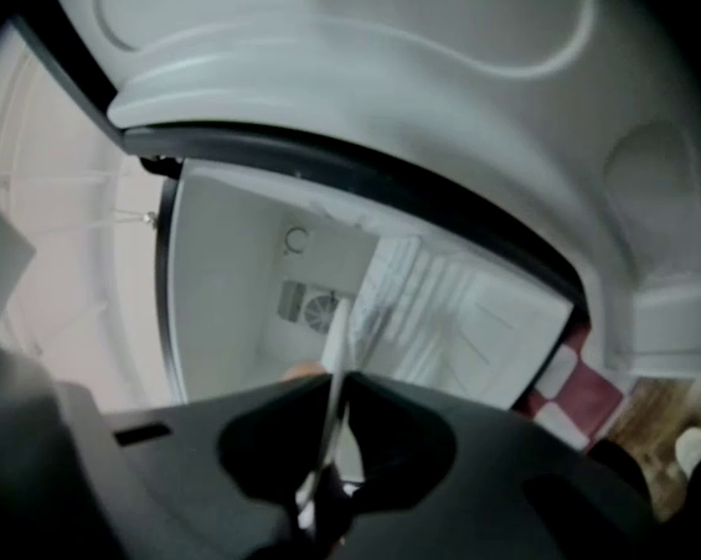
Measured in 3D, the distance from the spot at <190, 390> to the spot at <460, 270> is 48.0 centimeters.
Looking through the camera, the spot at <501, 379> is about 20.4 centimeters away.
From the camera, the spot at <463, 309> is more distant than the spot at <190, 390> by 16.2 centimeters.
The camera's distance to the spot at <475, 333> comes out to 28.1 centimeters.
